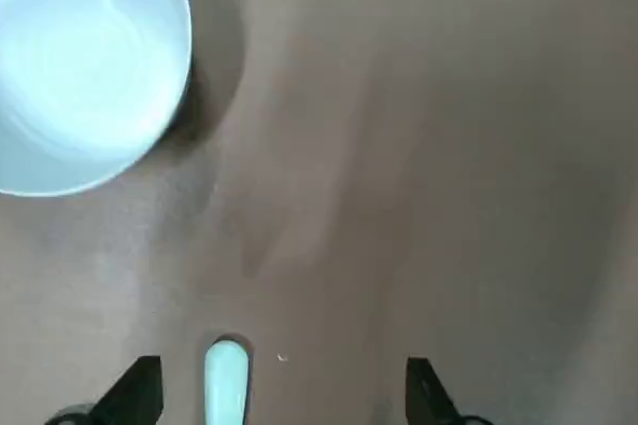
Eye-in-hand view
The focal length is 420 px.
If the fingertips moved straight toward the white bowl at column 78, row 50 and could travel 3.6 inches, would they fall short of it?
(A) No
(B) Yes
B
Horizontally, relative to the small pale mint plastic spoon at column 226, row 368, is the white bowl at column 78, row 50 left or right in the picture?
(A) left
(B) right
A
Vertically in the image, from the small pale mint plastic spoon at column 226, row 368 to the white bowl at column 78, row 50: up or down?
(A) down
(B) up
B
